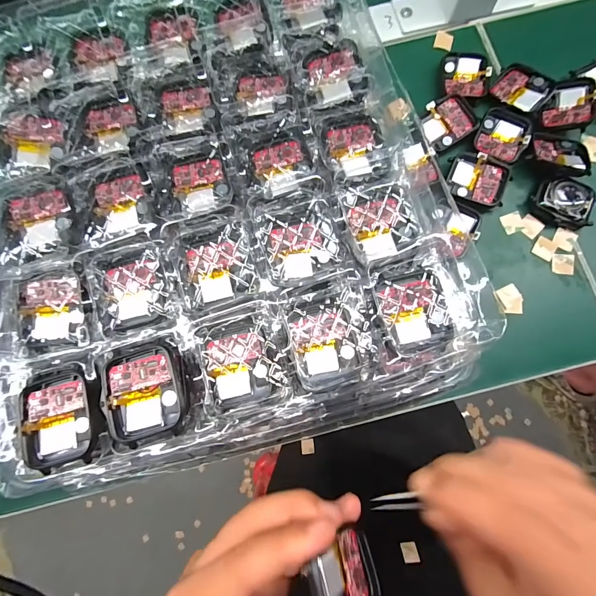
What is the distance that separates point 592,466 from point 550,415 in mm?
169

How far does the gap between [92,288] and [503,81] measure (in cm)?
34.5

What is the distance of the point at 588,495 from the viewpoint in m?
0.168

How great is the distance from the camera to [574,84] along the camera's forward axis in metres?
0.261

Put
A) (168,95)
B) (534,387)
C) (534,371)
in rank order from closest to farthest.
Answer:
(168,95), (534,371), (534,387)

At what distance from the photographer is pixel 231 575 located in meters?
0.146

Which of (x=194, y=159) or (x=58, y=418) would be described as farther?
(x=194, y=159)

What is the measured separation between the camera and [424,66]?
0.282m

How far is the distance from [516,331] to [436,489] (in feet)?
0.465

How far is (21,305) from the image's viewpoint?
0.187m

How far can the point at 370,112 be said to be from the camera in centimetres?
20.8

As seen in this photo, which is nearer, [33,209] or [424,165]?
[33,209]

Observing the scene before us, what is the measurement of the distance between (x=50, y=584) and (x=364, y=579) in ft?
3.796

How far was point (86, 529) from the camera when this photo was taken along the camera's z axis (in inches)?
34.91

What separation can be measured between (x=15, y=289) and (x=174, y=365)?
0.350 feet

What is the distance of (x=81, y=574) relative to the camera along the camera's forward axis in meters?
0.852

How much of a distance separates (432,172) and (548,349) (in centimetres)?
15.9

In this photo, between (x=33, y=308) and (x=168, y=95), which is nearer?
(x=33, y=308)

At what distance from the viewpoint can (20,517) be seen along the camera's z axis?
0.894m

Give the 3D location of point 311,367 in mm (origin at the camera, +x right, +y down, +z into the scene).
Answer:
(8, 39, 183)

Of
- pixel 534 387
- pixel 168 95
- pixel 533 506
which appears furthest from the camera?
pixel 534 387

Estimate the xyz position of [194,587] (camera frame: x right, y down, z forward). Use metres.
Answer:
(-0.047, 0.133, 0.151)

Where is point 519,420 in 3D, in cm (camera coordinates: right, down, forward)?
(63.9, 35.4, 94.2)
